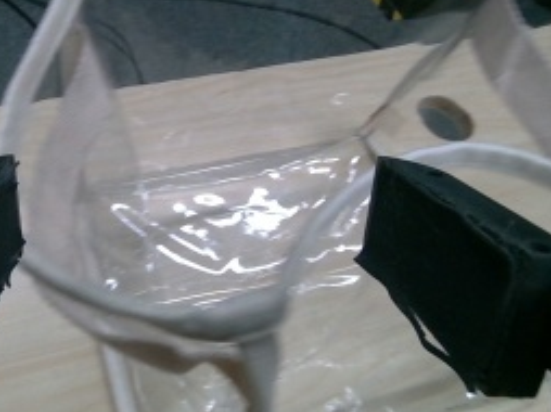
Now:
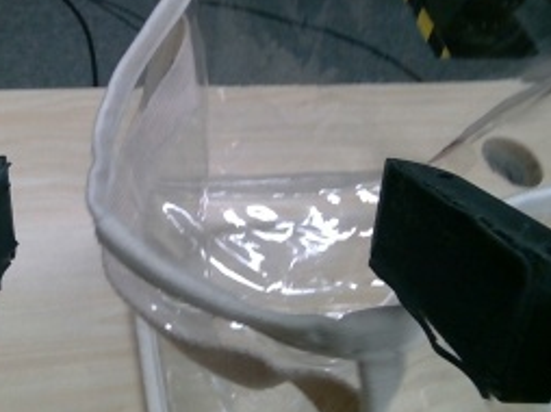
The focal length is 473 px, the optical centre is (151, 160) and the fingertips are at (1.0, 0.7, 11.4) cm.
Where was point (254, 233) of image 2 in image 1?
[205, 220]
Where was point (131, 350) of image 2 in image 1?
[93, 349]
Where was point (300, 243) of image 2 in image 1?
[250, 224]
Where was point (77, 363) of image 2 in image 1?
[43, 368]
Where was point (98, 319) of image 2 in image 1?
[57, 325]
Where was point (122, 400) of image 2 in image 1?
[91, 398]
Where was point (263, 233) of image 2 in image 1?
[213, 219]
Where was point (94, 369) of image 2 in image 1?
[60, 372]
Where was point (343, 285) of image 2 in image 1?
[294, 258]
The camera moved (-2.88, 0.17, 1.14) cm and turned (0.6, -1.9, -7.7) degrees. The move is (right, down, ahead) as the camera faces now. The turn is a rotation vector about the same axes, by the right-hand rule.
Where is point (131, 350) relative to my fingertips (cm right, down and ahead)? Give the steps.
Same point in image 1: (93, 349)
Lens distortion: small
Corrected for the turn = (93, 349) rotated by (-0.6, 1.9, 7.7) degrees = (84, 345)
Disparity in x = 84 - 131 = -47 px
Pixels from centre = 84 - 151 = -67 px
Depth = (focal length * move right - pixels from centre * move ahead) / disparity = (473 * (-2.88) - (-67) * 1.14) / (-47) = (-1362.24 - (-76.38)) / (-47) = -1285.86 / (-47) = 27.4 cm
Right of the camera = (x - centre x) * depth / focal length = (131 - 151) * 27.4 / 473 = -1.2 cm
Down from the camera = (y - centre y) * depth / focal length = (350 - 160) * 27.4 / 473 = 11.0 cm
From the fingertips = (right, down, depth) - fingertips = (-1.2, 11.0, 27.4) - (1.0, 0.7, 11.4) = (-2.2, 10.3, 16.0) cm
Between the fingers? no
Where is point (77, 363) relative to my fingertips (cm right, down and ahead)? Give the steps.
Same point in image 1: (43, 368)
Lens distortion: small
Corrected for the turn = (43, 368) rotated by (-0.6, 1.9, 7.7) degrees = (32, 357)
Disparity in x = 32 - 77 = -45 px
Pixels from centre = 32 - 151 = -119 px
Depth = (focal length * move right - pixels from centre * move ahead) / disparity = (473 * (-2.88) - (-119) * 1.14) / (-45) = (-1362.24 - (-135.66)) / (-45) = -1226.58 / (-45) = 27.3 cm
Right of the camera = (x - centre x) * depth / focal length = (77 - 151) * 27.3 / 473 = -4.3 cm
Down from the camera = (y - centre y) * depth / focal length = (363 - 160) * 27.3 / 473 = 11.7 cm
From the fingertips = (right, down, depth) - fingertips = (-4.3, 11.7, 27.3) - (1.0, 0.7, 11.4) = (-5.3, 11.0, 15.9) cm
Between the fingers? no
